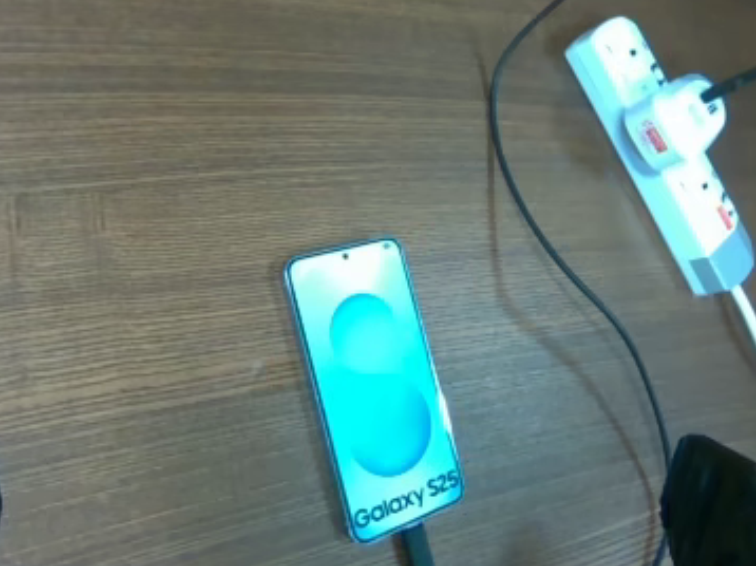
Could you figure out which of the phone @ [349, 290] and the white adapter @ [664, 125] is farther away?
the white adapter
